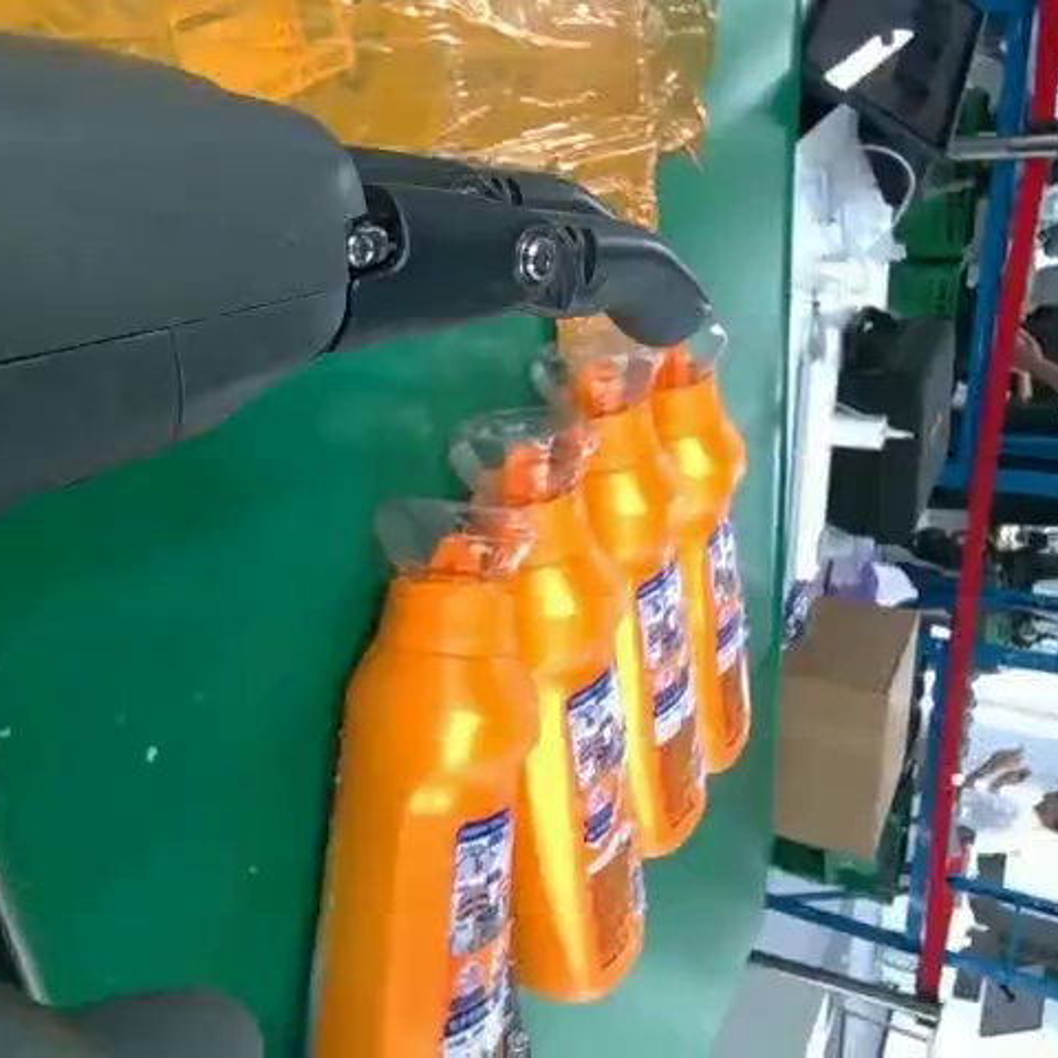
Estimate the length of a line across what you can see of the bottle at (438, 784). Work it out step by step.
Actual span: about 7.1 cm
Opposite edges: (337, 774), (517, 793)
Span in pixels = sqrt((517 - 337)^2 + (793 - 774)^2) = 181 px
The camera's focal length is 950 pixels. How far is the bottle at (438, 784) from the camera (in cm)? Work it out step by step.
Depth = focal length * actual span / span in pixels = 950 * 7.1 / 181 = 37.3 cm
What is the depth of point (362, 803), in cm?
36.2
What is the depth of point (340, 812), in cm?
37.2
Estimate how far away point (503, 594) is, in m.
0.380
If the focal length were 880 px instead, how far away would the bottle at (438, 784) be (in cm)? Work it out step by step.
Depth = focal length * actual span / span in pixels = 880 * 7.1 / 181 = 34.5 cm
